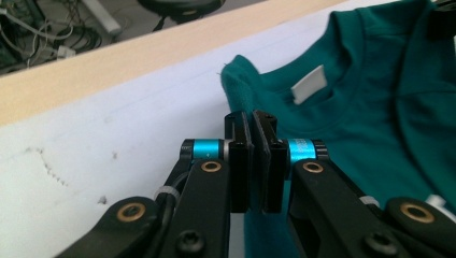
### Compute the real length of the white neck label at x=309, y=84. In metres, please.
about 0.034 m

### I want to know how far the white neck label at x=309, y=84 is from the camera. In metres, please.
about 0.195 m

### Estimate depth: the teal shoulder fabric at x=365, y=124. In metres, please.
about 0.205 m

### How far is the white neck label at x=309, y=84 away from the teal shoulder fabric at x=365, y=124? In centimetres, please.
about 6.3 cm

